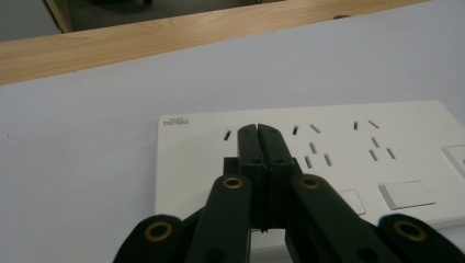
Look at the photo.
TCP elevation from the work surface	4.9 cm
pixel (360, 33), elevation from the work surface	0.0 cm
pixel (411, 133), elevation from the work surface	2.5 cm
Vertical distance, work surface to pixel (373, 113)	2.5 cm
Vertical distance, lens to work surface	14.3 cm
